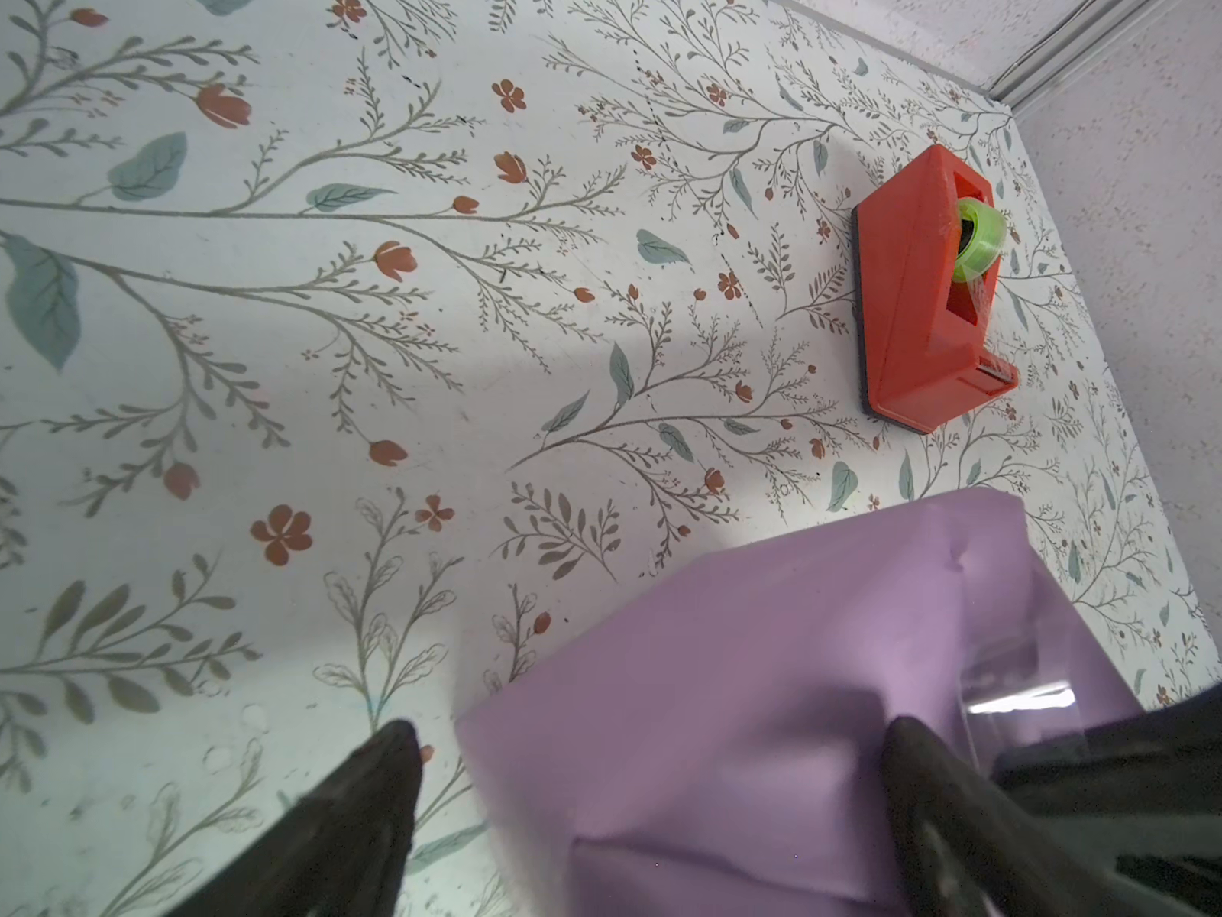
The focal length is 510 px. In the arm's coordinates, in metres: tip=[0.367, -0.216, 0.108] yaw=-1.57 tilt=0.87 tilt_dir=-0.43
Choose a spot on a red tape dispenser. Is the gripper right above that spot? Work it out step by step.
Red tape dispenser: pixel (925, 237)
Going straight down, the gripper lands at: (651, 749)
Offset right in the image ≈ 0.218 m
Offset up in the image ≈ 0.227 m
Image right, in the arm's axes = (cos(yaw), sin(yaw)) = (cos(-1.57), sin(-1.57)) = (0.001, -1.000)
Image up, in the arm's axes = (-sin(yaw), cos(yaw)) = (1.000, 0.001)
Move = offset right * image right + offset up * image up = 0.218 * (0.001, -1.000) + 0.227 * (1.000, 0.001) = (0.227, -0.218) m
Goal = tip + move = (0.367, -0.216) + (0.227, -0.218) = (0.594, -0.434) m
Distance to move = sqrt(0.227^2 + (-0.218)^2) = 0.315 m
Lined up (within 0.02 m)? 0.315 >= 0.02, so no
